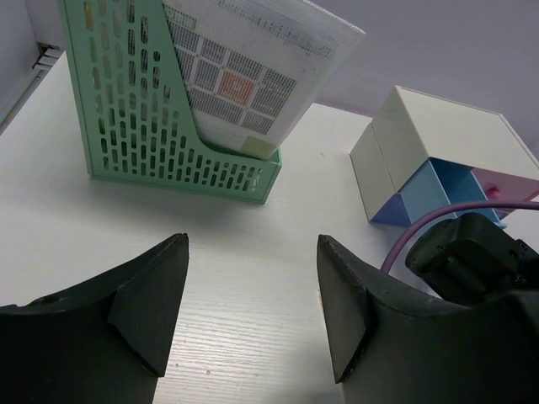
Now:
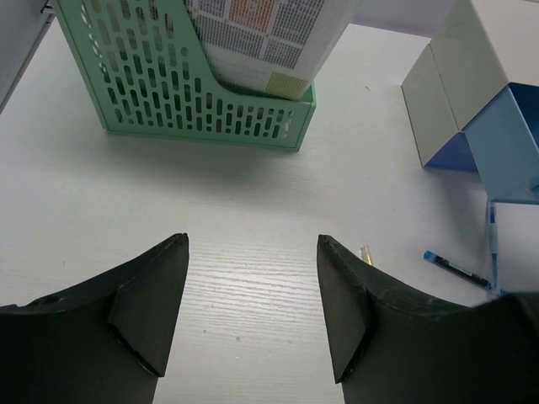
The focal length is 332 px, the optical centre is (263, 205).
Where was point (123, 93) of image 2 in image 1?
[114, 144]
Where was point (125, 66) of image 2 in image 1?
[122, 122]
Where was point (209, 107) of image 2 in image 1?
[190, 161]
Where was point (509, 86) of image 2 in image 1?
[429, 159]
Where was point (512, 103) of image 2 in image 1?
[432, 173]
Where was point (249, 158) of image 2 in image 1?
[221, 207]
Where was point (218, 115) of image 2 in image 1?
[197, 168]
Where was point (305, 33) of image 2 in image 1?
[277, 109]
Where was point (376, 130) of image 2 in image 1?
[329, 189]
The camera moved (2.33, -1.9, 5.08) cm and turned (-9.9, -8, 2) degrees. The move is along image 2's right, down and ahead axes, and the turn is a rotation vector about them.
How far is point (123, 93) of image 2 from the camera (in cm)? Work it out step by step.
Match in image 1: (114, 144)
Lens distortion: small
With the camera's turn undone = (114, 144) rotated by (9.9, 8, -2) degrees = (158, 92)
Shift in x = 158 - 123 = 35 px
Pixels from centre = 158 - 263 = -105 px
Depth = (focal length * move right - pixels from centre * move ahead) / shift = (332 * 2.33 - (-105) * 5.08) / 35 = (773.56 - (-533.4)) / 35 = 1306.96 / 35 = 37.3 cm
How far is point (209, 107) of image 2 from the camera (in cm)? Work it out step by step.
Match in image 1: (190, 161)
Lens distortion: small
With the camera's turn undone = (190, 161) rotated by (9.9, 8, -2) degrees = (233, 104)
Shift in x = 233 - 209 = 24 px
Pixels from centre = 233 - 263 = -30 px
Depth = (focal length * move right - pixels from centre * move ahead) / shift = (332 * 2.33 - (-30) * 5.08) / 24 = (773.56 - (-152.4)) / 24 = 925.96 / 24 = 38.6 cm
